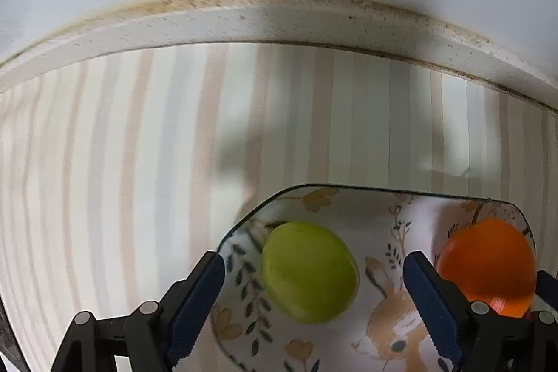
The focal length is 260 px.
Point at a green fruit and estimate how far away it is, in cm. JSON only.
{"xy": [309, 266], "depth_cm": 11.9}
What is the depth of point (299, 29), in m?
0.158
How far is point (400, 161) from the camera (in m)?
0.183
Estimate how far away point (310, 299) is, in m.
0.120
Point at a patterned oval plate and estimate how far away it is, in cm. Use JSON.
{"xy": [378, 345], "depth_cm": 17.2}
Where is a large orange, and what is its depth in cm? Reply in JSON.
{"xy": [486, 258], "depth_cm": 12.4}
